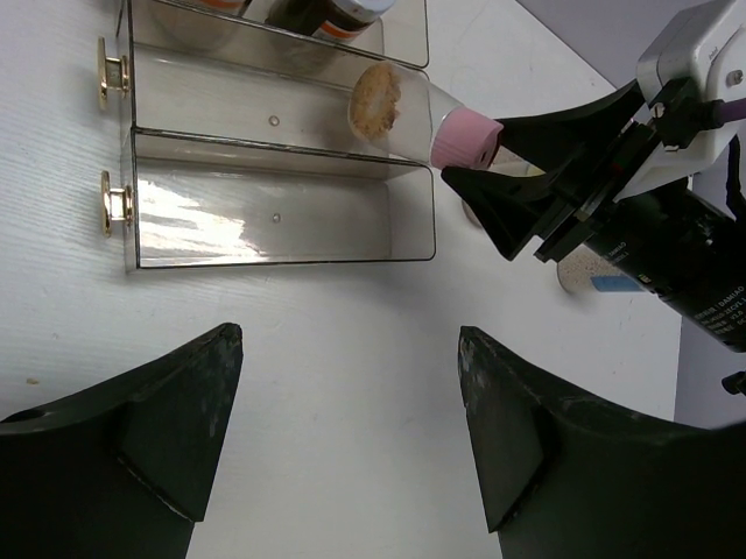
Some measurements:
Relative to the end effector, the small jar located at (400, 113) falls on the right.
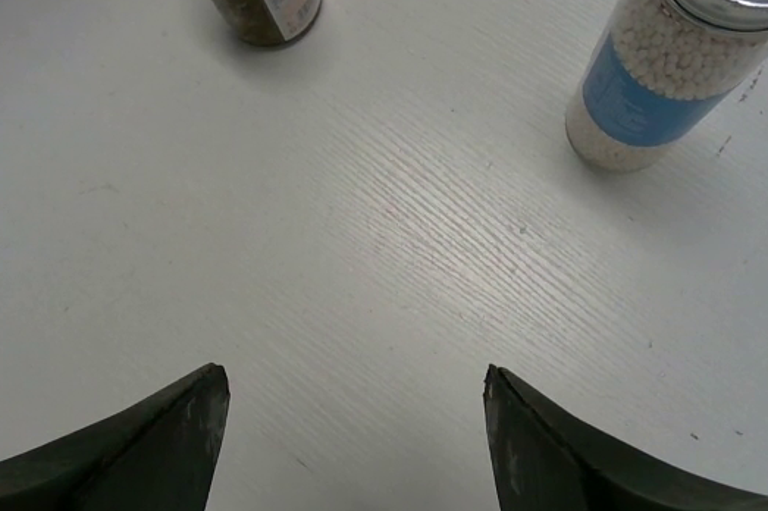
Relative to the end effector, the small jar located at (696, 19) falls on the right.
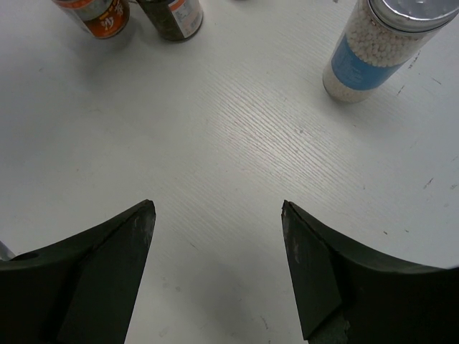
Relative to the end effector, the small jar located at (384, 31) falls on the right.
